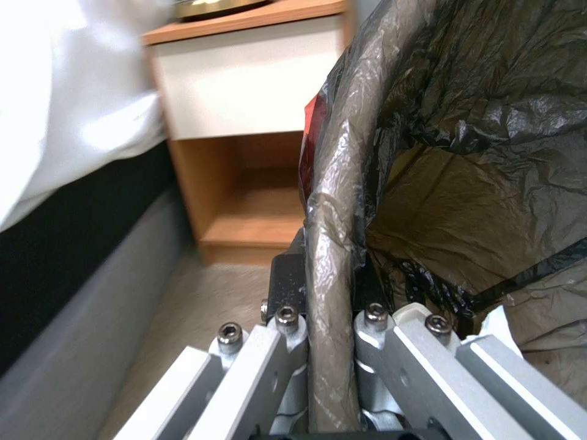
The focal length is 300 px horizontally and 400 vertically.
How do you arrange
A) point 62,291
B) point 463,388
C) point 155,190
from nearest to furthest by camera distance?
point 463,388, point 62,291, point 155,190

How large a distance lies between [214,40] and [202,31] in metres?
0.03

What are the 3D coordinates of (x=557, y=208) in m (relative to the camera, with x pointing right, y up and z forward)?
(0.177, 0.008, 0.198)

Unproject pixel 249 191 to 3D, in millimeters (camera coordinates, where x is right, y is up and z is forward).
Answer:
(-125, 72, 868)

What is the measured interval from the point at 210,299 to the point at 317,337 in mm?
647

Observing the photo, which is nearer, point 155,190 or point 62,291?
point 62,291

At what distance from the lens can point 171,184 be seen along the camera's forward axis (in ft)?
2.35

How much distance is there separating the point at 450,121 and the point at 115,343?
0.59 metres

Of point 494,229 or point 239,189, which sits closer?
point 494,229

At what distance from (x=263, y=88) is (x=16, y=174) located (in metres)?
0.38

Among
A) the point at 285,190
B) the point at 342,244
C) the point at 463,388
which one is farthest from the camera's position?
the point at 285,190

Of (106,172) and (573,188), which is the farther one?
(106,172)

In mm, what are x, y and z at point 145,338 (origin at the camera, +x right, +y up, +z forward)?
(-315, -181, 635)

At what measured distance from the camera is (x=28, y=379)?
15.50 inches

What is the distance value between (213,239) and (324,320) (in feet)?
2.24

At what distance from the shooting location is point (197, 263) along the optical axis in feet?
2.59

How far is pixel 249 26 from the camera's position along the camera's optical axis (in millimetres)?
521

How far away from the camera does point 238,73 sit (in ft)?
1.83

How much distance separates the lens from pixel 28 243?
400 mm

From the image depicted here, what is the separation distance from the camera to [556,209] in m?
0.20

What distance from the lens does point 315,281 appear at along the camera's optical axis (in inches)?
3.91

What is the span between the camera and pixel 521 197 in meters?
0.21

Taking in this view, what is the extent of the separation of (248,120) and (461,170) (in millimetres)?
454
